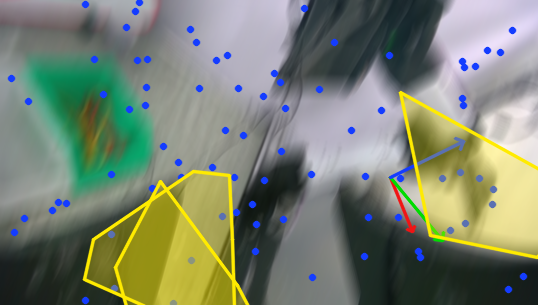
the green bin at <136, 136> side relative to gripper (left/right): Left.
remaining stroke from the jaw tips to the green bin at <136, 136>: 23.1 cm.
